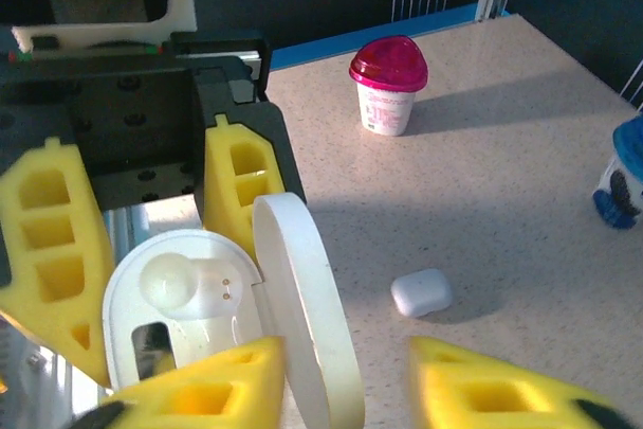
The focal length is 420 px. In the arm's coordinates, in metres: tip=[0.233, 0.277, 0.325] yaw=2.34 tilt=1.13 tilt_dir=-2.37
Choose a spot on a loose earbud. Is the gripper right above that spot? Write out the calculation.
Loose earbud: pixel (421, 291)
Where the gripper would land: (346, 357)
Gap right in the image ≈ 0.077 m
Gap up in the image ≈ 0.160 m
Image right, in the arm's axes = (cos(yaw), sin(yaw)) = (cos(2.34), sin(2.34)) = (-0.696, 0.718)
Image up, in the arm's axes = (-sin(yaw), cos(yaw)) = (-0.718, -0.696)
Move = gap right · image right + gap up · image up = 0.077 · (-0.696, 0.718) + 0.160 · (-0.718, -0.696) = (-0.168, -0.056) m
Target = tip + move = (0.233, 0.277) + (-0.168, -0.056) = (0.065, 0.221) m
Distance to move = √((-0.168)² + (-0.056)²) = 0.177 m
Lined up (within 0.02 m)? 0.177 ≥ 0.02, so no
